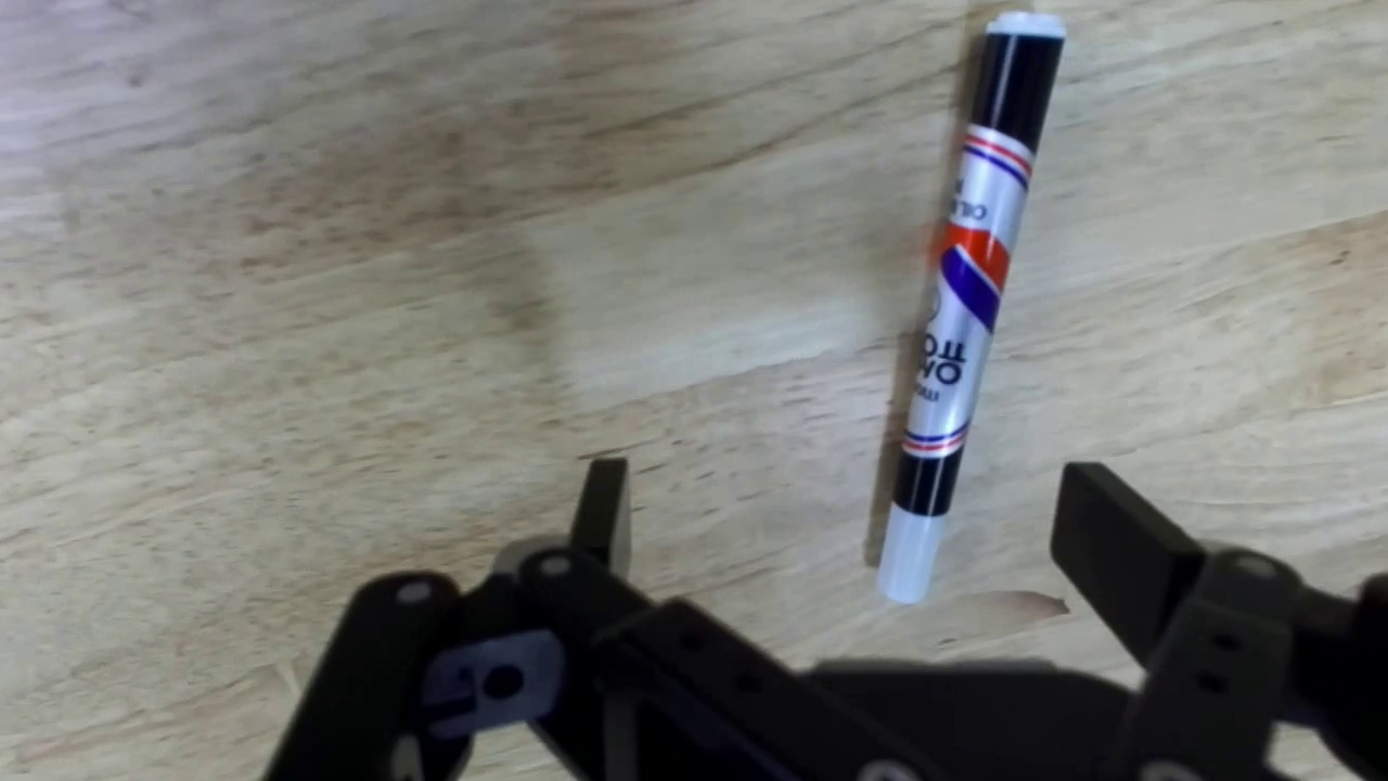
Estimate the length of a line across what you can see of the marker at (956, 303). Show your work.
Real size ≈ 1.5 cm
Edges: (933, 298), (996, 313)
Apparent size = sqrt((996 - 933)^2 + (313 - 298)^2) = 65 px
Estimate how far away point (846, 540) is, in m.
0.223
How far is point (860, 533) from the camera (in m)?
0.223
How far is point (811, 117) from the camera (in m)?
0.179
